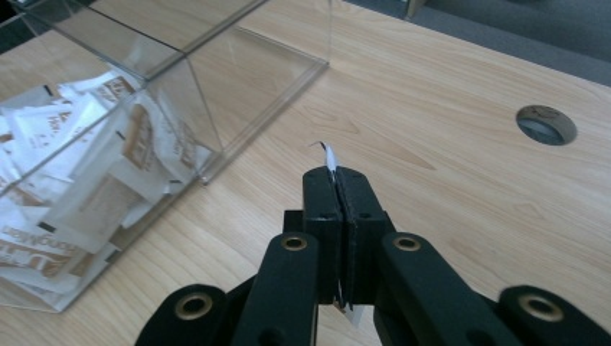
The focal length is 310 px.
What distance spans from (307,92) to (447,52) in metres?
0.17

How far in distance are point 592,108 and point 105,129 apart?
1.319ft

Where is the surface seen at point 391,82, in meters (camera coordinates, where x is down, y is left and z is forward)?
(-0.091, -0.088, 0.319)

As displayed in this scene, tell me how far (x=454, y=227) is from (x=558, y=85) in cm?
20.2

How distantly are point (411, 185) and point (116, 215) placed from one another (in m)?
0.22

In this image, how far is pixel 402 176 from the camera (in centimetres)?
25.6

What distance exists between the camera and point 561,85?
30.5 centimetres

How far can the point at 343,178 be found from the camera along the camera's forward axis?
10.3 centimetres

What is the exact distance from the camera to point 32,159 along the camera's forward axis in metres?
0.20

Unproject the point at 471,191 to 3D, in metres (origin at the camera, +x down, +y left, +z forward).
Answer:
(0.014, -0.131, 0.245)

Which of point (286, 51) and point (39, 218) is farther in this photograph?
point (286, 51)

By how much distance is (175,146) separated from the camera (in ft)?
0.76

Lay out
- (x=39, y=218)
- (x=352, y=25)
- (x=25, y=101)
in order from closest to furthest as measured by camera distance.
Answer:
(x=39, y=218)
(x=25, y=101)
(x=352, y=25)

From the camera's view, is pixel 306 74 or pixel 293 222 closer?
pixel 293 222

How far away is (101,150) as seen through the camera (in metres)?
0.19

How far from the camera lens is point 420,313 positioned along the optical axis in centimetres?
5.3

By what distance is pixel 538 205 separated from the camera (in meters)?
0.24

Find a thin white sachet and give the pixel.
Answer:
(329, 157)
